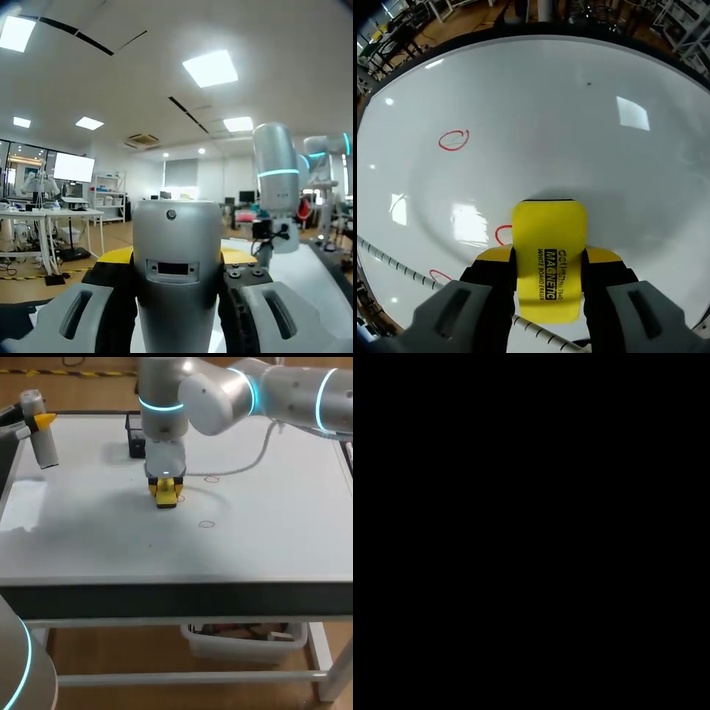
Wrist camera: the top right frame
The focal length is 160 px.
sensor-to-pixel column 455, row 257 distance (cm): 12.6
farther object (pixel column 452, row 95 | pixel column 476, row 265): pixel column 452, row 95
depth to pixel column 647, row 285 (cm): 4.1
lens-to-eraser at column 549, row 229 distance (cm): 8.7
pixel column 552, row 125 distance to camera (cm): 13.1
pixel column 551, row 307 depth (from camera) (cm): 8.0
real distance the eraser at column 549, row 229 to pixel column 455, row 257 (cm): 10.9
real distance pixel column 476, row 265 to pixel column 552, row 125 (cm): 12.0
